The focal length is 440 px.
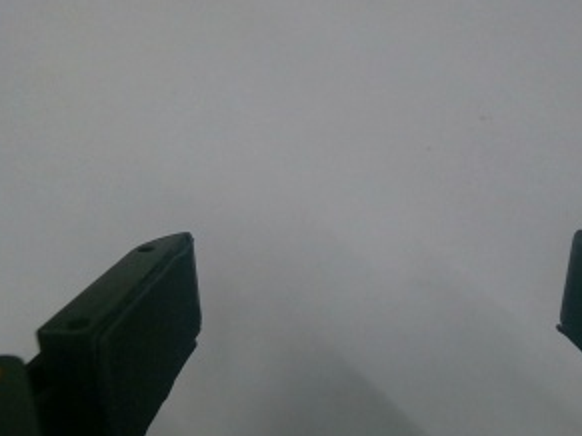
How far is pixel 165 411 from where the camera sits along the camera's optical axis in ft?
0.391

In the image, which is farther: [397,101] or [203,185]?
[397,101]

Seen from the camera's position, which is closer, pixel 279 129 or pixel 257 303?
pixel 257 303

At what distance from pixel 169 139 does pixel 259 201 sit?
0.145 ft

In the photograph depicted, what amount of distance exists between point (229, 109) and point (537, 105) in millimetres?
162

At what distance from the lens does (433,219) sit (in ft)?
0.550

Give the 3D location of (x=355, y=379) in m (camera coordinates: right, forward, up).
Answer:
(0.019, 0.129, -0.048)

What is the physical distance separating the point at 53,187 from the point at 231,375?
0.290ft

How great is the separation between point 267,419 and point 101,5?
7.92 inches

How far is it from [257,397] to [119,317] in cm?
6.9

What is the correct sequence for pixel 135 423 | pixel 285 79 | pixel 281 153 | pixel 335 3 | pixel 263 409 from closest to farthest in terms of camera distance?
pixel 135 423, pixel 263 409, pixel 281 153, pixel 285 79, pixel 335 3

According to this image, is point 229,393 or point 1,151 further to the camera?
point 1,151

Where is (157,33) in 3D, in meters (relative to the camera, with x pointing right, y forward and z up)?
(-0.061, 0.210, 0.086)

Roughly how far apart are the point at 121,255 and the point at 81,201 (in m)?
0.026

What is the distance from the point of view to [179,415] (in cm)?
11.9

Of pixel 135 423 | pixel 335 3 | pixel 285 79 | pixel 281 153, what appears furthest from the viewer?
pixel 335 3

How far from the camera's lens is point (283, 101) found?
0.194m

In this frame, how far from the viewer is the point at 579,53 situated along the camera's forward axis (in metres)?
0.259

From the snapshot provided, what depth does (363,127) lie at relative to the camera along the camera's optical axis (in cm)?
19.2

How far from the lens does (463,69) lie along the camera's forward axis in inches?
9.04

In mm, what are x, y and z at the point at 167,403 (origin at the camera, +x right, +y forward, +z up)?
(-33, 120, -50)

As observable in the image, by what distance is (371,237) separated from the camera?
0.522ft

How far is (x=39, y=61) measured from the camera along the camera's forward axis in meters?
0.189
